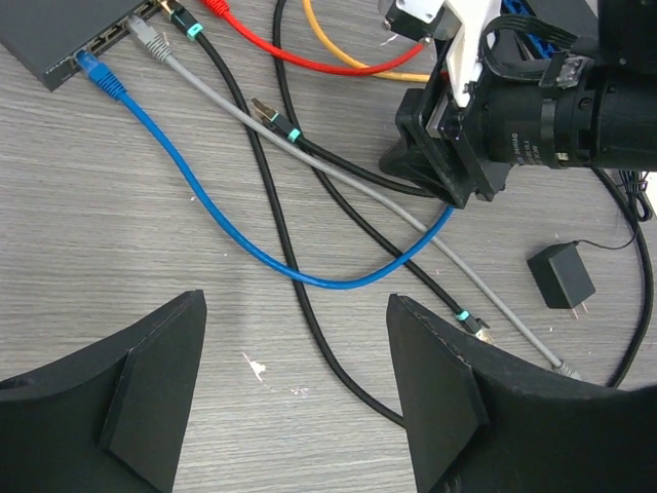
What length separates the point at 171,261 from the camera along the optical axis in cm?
29.9

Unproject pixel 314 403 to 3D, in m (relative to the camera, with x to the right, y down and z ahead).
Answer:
(-0.011, 0.115, 0.324)

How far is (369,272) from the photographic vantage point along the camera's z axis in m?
0.35

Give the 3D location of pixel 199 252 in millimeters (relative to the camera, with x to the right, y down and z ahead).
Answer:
(-91, 4, 306)

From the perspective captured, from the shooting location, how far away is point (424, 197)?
37.8 cm

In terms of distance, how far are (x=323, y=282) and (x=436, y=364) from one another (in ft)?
0.76

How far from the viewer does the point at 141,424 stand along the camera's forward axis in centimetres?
8.9

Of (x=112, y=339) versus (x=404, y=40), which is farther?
(x=404, y=40)

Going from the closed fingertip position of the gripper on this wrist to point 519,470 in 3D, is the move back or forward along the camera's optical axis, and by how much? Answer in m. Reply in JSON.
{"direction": "back", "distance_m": 0.085}

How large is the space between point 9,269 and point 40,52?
0.14 metres

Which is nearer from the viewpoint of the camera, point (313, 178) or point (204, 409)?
point (204, 409)

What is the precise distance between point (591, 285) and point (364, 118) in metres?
0.24

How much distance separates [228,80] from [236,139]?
42 millimetres

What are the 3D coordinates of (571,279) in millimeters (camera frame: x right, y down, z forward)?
(208, 29, 391)

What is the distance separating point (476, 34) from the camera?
0.23 m

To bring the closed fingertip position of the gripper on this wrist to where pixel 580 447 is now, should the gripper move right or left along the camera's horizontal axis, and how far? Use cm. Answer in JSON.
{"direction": "right", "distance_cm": 4.1}

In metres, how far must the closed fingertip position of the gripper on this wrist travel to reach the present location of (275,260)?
0.17

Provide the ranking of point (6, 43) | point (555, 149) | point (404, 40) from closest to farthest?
point (555, 149) → point (6, 43) → point (404, 40)

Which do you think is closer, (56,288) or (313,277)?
(56,288)

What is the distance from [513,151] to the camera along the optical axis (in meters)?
0.25

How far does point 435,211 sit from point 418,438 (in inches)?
11.28

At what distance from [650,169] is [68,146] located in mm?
337

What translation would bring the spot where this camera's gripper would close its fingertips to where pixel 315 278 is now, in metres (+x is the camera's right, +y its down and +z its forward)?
(0.002, 0.005, 0.178)

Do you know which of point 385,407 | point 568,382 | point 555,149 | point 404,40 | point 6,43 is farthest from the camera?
point 404,40

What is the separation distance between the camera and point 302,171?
341 mm

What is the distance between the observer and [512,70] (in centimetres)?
24.4

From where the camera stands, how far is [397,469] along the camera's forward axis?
342mm
